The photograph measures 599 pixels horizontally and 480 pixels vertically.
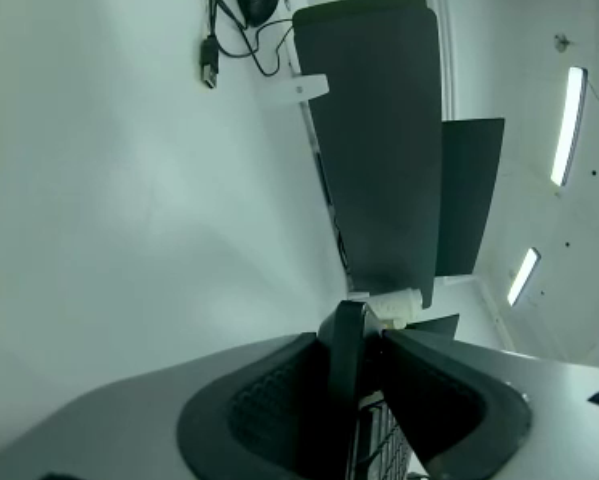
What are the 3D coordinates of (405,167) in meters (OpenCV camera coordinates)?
(0.205, -0.141, 0.428)

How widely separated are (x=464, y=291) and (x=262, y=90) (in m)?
5.21

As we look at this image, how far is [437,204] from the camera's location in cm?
46.7

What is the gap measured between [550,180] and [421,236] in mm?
3395

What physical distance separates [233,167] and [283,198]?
0.10m

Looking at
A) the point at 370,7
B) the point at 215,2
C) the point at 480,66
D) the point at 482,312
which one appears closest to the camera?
the point at 215,2

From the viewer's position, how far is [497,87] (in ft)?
7.09

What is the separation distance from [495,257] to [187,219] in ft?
16.72

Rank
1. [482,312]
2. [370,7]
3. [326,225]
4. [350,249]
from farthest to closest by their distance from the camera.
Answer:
[482,312], [350,249], [326,225], [370,7]

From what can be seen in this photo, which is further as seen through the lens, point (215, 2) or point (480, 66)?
point (480, 66)

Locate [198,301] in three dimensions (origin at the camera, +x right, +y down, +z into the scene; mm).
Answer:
(-55, 33, 130)

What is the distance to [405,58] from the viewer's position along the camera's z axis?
0.995 ft

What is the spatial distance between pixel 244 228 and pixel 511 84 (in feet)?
12.96

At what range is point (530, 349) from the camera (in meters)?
2.77

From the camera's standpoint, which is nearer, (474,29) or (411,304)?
(411,304)

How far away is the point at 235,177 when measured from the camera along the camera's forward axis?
0.588ft

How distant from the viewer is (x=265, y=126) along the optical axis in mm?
242

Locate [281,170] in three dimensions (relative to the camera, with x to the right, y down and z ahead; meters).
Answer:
(-0.022, -0.081, 0.281)

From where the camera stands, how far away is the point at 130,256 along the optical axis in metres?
0.09

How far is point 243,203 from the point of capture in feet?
0.62

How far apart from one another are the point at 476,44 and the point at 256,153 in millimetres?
3544

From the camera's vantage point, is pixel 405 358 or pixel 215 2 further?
pixel 215 2

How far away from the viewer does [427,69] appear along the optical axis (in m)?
0.30
